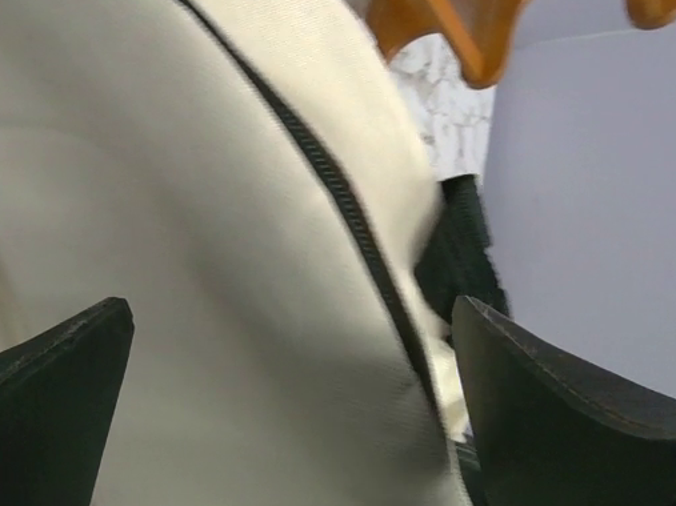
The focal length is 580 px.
[request] Seen from the camera, which is farther off, the spot at (571, 9) or the spot at (580, 373)?
[reply] The spot at (571, 9)
[request] Seen from the camera, which is farther off, the spot at (366, 136) or the spot at (655, 404)?
[reply] The spot at (366, 136)
[request] Seen from the camera, which is farther off, the spot at (416, 278) or the spot at (615, 1)?
[reply] The spot at (615, 1)
[request] depth from camera for the spot at (439, 309)
[reply] About 20.0 centimetres
[request] Can you estimate how far the spot at (366, 136) is from the spot at (580, 373)?
[reply] About 10.1 centimetres
